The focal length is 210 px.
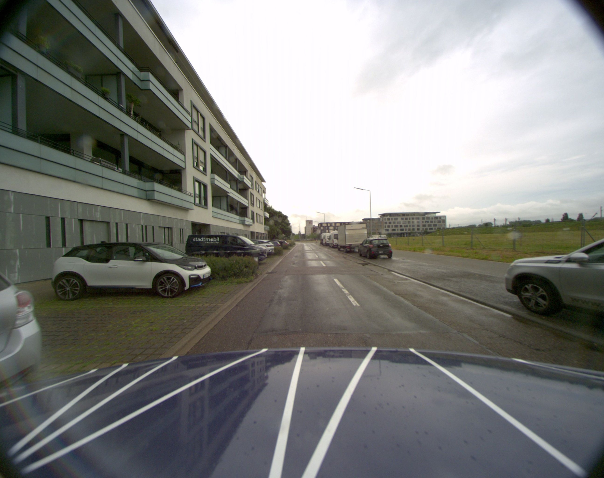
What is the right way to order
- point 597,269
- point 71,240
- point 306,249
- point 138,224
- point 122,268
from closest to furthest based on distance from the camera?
1. point 597,269
2. point 122,268
3. point 71,240
4. point 138,224
5. point 306,249

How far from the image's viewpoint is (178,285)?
5.72 metres

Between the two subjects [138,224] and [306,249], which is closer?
[138,224]

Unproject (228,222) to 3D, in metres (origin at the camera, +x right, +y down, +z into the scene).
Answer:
(-10.01, -2.49, 28.40)

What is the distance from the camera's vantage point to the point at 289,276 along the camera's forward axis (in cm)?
928

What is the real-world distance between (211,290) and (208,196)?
1798 cm

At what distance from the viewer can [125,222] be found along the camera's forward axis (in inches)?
471

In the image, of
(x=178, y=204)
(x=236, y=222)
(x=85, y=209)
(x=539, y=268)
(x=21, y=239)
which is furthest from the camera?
(x=236, y=222)

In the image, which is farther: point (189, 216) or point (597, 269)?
point (189, 216)

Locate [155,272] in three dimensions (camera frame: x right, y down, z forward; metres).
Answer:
(-4.03, 0.84, 5.77)

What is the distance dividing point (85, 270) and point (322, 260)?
12.1 metres

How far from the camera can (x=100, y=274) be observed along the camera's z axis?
18.6 feet

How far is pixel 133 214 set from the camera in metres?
12.6

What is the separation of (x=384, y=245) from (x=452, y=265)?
4.62m

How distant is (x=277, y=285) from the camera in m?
7.77

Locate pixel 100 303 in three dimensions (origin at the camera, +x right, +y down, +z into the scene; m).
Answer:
(-5.68, 1.74, 5.95)

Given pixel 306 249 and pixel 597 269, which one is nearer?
pixel 597 269

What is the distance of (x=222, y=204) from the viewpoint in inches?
1162

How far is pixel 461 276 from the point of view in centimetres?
787

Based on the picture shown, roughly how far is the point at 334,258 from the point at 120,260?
42.5 ft

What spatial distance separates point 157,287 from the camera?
5.74 meters

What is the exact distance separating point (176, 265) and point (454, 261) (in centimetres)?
1304

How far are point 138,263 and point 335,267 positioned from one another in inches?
338
